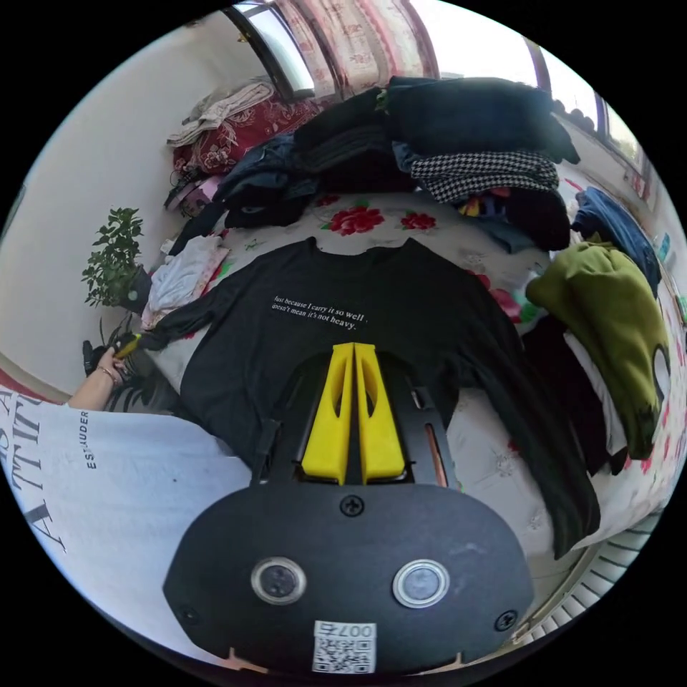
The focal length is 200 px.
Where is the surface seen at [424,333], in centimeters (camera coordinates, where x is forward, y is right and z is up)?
(30.5, 12.6, 2.6)

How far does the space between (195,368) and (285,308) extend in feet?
0.901

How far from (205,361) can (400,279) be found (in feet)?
1.537

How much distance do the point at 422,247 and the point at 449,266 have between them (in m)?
0.072

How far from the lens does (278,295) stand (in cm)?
43.1

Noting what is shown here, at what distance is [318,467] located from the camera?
0.060 metres

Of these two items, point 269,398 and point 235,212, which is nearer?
point 269,398

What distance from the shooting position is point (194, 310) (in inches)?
19.61

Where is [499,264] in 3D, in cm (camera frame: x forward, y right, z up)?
(32.1, 31.9, 17.6)

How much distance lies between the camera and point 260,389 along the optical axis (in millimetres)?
341

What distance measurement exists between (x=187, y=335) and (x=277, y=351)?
360mm

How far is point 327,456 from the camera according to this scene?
0.063 m

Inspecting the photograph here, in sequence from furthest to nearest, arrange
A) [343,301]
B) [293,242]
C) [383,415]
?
[293,242] → [343,301] → [383,415]

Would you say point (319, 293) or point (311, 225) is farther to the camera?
point (311, 225)

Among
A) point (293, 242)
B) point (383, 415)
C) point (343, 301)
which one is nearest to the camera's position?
point (383, 415)

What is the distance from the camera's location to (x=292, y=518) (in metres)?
0.041

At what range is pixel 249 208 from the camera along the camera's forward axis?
1.921ft

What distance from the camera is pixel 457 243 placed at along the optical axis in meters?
0.367

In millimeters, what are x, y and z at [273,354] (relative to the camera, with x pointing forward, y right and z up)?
(369, -137, -9)

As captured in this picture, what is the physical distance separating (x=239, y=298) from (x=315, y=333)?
0.259 metres

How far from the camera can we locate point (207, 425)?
35.3 cm

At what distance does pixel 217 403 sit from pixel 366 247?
0.470 m
